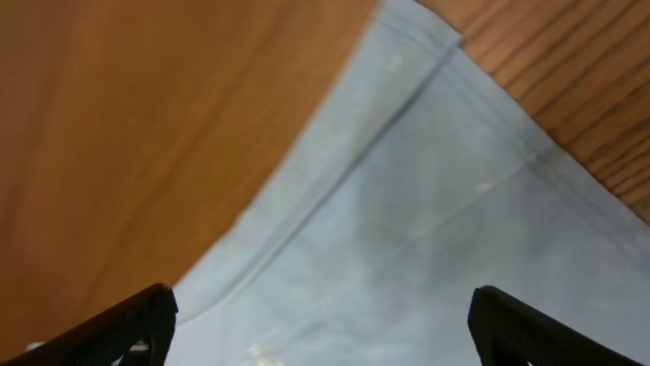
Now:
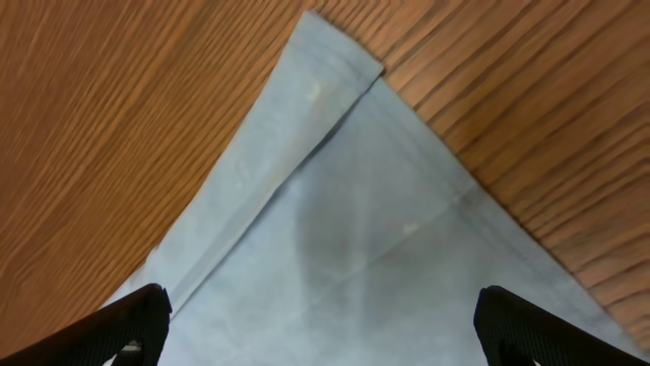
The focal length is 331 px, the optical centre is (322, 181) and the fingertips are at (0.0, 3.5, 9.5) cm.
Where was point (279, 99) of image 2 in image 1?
[362, 73]
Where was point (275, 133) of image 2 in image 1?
[357, 104]
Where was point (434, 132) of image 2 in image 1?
[511, 96]
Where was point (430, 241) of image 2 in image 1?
[503, 199]
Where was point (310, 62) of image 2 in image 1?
[392, 35]
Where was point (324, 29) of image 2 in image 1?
[406, 5]
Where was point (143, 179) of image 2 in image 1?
[235, 151]
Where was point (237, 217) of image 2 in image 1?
[319, 181]
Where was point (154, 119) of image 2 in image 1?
[246, 98]
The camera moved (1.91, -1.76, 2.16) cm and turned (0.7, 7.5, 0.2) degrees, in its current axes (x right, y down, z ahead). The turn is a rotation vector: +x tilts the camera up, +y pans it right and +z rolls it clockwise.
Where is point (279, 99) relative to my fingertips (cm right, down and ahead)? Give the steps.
Same point in image 1: (362, 73)
Lens distortion: small
With the camera's turn undone = (362, 73) rotated by (-0.7, -7.5, -0.2) degrees = (318, 78)
Parallax in x = 318 - 279 = 39 px
Pixels from centre = 318 - 322 = -4 px
Depth = (focal length × move right - pixels from centre × move ahead) / parallax = (331 × 1.91 - (-4) × 2.16) / 39 = (632.21 - (-8.64)) / 39 = 640.85 / 39 = 16.4 cm
Right of the camera = (x - centre x) × depth / focal length = (279 - 322) × 16.4 / 331 = -2.1 cm
Down from the camera = (y - centre y) × depth / focal length = (99 - 181) × 16.4 / 331 = -4.1 cm
From the fingertips = (right, down, depth) - fingertips = (-2.1, -4.1, 16.4) - (0.0, 3.5, 9.5) = (-2.1, -7.6, 6.9) cm
Would closing now pinch that exact spot? no
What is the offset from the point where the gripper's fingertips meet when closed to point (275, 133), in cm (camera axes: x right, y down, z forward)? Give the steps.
Same point in image 1: (357, 104)
Lens distortion: small
With the camera's turn undone = (357, 104) rotated by (-0.7, -7.5, -0.2) degrees = (313, 109)
Parallax in x = 313 - 275 = 38 px
Pixels from centre = 313 - 322 = -9 px
Depth = (focal length × move right - pixels from centre × move ahead) / parallax = (331 × 1.91 - (-9) × 2.16) / 38 = (632.21 - (-19.44)) / 38 = 651.65 / 38 = 17.1 cm
Right of the camera = (x - centre x) × depth / focal length = (275 - 322) × 17.1 / 331 = -2.4 cm
Down from the camera = (y - centre y) × depth / focal length = (133 - 181) × 17.1 / 331 = -2.5 cm
From the fingertips = (right, down, depth) - fingertips = (-2.4, -2.5, 17.1) - (0.0, 3.5, 9.5) = (-2.4, -6.0, 7.6) cm
Would closing now pinch that exact spot? no
